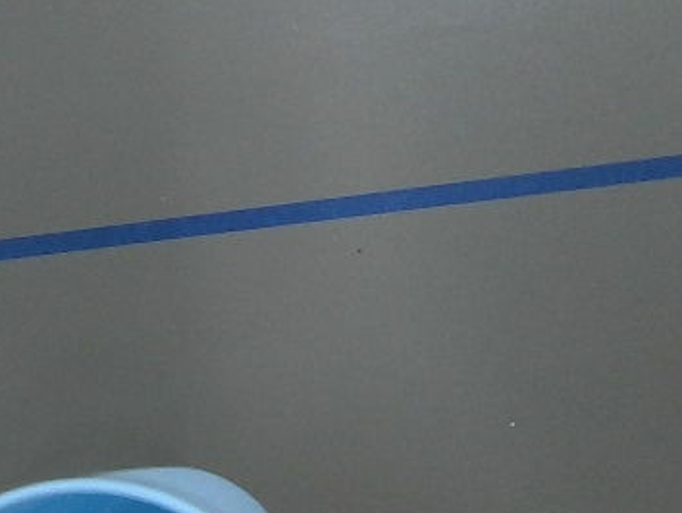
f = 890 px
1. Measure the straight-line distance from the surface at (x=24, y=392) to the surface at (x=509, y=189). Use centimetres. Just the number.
24.6
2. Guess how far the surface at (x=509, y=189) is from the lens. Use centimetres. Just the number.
42.1
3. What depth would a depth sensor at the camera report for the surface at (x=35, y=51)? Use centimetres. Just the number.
42.1
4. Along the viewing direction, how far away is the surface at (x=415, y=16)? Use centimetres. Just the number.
42.5
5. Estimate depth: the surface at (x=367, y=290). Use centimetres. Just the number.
41.8
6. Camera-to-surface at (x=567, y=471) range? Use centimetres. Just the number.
41.6
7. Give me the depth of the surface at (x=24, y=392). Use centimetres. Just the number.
41.3
